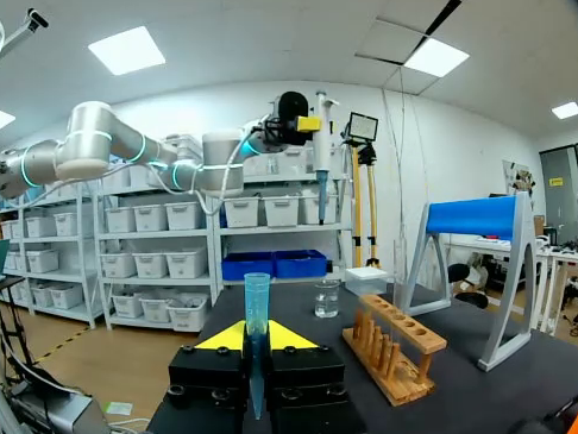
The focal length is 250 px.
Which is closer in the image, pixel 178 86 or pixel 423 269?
pixel 178 86

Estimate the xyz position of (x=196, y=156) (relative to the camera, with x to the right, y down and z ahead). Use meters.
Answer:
(-0.839, -0.574, 2.168)

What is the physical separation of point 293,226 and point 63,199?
2429mm

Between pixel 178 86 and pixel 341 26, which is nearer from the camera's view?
pixel 341 26

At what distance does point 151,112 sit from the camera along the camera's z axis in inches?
97.00

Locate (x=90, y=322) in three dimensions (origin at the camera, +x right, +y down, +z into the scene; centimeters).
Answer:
(-194.7, 104.4, 175.1)

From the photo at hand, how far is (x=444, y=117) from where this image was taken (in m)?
2.918

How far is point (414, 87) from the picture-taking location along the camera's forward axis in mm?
2682

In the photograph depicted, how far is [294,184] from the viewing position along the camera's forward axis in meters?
2.366

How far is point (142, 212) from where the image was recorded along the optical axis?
1.962 m

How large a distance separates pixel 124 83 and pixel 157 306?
7.998 feet

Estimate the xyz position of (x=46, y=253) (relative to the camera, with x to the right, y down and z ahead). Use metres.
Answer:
(-2.789, 0.383, 1.869)

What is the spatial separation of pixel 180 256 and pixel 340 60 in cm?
250.0

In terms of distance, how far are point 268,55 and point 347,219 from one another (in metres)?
1.849

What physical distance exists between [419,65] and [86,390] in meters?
4.085

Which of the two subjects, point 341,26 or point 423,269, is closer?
point 341,26

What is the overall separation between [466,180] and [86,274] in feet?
16.193

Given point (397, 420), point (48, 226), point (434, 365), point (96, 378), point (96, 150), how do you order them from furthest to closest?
point (48, 226) → point (96, 378) → point (96, 150) → point (434, 365) → point (397, 420)

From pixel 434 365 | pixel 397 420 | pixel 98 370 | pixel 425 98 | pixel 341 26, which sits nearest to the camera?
pixel 397 420

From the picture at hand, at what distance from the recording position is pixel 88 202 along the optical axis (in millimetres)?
2121

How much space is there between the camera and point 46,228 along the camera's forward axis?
6.137 feet

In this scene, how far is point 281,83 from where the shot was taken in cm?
264.1

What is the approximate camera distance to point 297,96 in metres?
0.477
